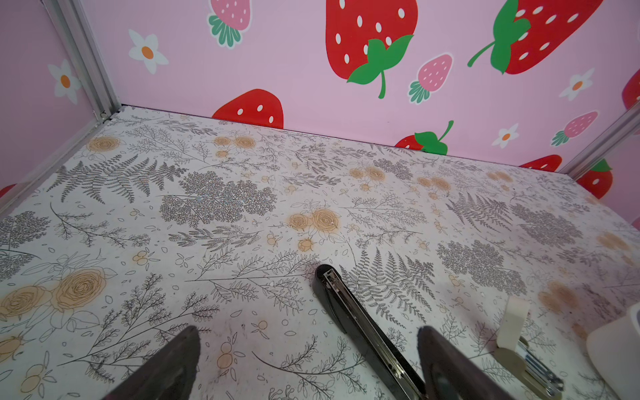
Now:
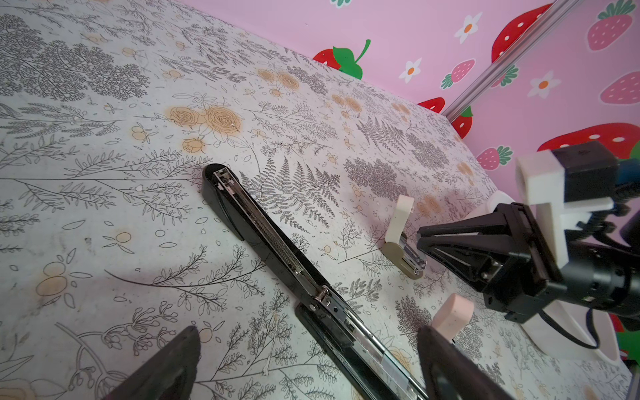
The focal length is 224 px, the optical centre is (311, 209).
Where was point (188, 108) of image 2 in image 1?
[301, 214]
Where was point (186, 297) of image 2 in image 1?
[303, 384]
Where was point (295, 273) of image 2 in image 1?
[395, 375]
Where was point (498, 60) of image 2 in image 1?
[636, 105]
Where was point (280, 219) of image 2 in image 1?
[376, 312]
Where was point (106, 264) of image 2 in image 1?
[253, 347]
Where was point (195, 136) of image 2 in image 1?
[306, 236]
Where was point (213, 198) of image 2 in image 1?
[321, 293]
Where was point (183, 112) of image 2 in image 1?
[297, 218]
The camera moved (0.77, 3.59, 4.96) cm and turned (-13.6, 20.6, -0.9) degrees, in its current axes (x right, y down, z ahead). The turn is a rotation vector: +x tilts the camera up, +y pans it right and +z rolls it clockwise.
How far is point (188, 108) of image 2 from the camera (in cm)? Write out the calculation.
Match in image 1: (301, 214)
Lens distortion: small, but non-square pixels can throw off triangulation
Depth by eye ≈ 25.4 cm
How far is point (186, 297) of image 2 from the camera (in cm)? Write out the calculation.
Match in image 1: (303, 384)
Lens distortion: small, but non-square pixels can throw off triangulation
Depth by eye ≈ 16.5 cm
